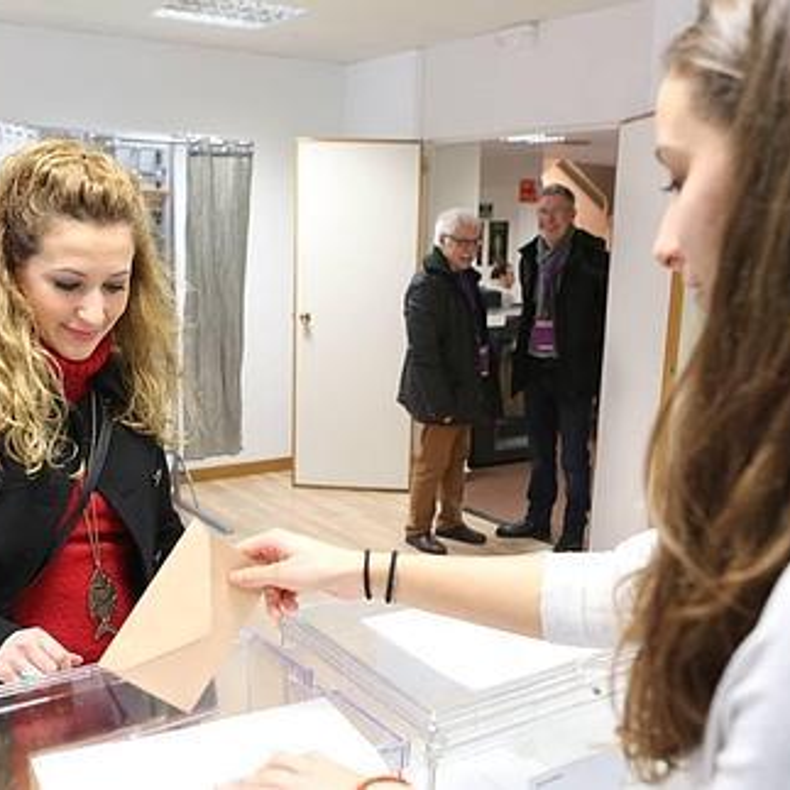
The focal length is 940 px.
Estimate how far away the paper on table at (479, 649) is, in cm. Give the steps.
Opposite edges: (365, 617), (572, 664)
Real span ≈ 29.3 cm
Apparent span = √((572 - 365)² + (664 - 617)²) = 212 px
Distance = focal length · real span / apparent span = 940 · 29.3 / 212 = 129.9 cm
